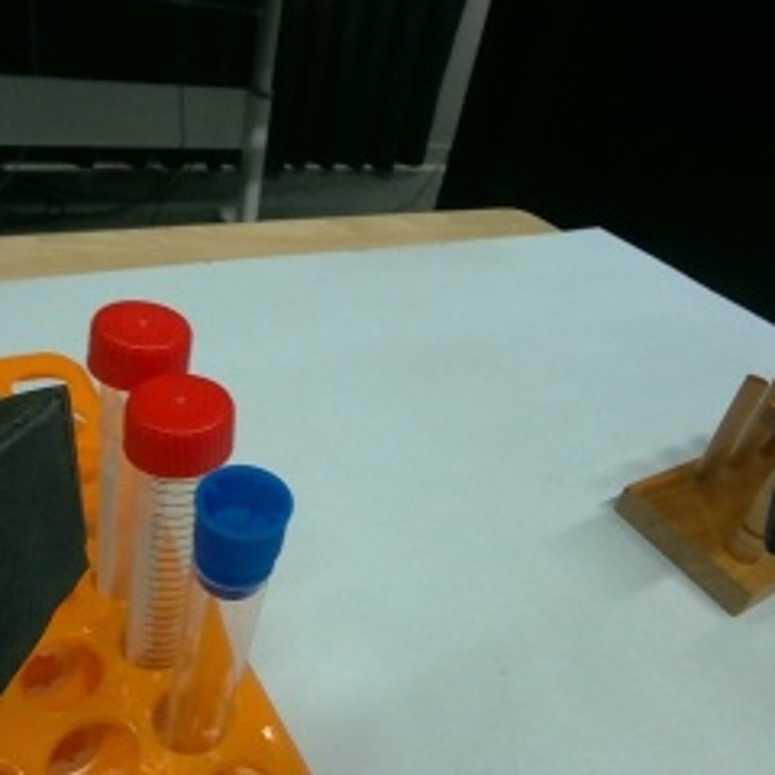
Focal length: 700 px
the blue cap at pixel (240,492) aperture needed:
1.4 cm
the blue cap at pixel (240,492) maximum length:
2.2 cm
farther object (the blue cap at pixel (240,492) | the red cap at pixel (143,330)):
the red cap
